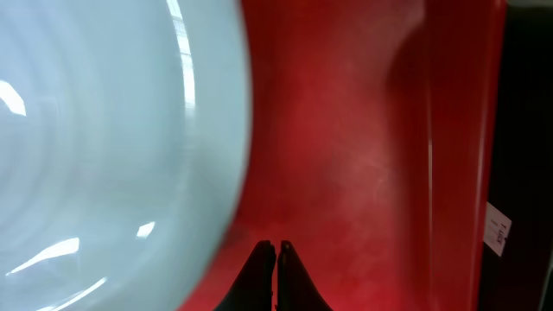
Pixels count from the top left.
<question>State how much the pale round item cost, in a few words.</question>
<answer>Can't tell from the photo.</answer>
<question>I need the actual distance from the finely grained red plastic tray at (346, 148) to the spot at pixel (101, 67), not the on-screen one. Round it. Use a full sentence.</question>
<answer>Between the finely grained red plastic tray at (346, 148) and the spot at pixel (101, 67), the distance is 9 cm.</answer>
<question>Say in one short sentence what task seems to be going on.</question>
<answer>A gripper seems to be reaching toward a pale, round dish on a red surface, perhaps to pick it up or having just put it down.</answer>
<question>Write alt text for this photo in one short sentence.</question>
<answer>Close-up from above of a glossy pale blue dish on a red surface, with dark gripper tips at the bottom edge.</answer>
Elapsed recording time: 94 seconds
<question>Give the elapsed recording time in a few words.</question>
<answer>94 seconds</answer>
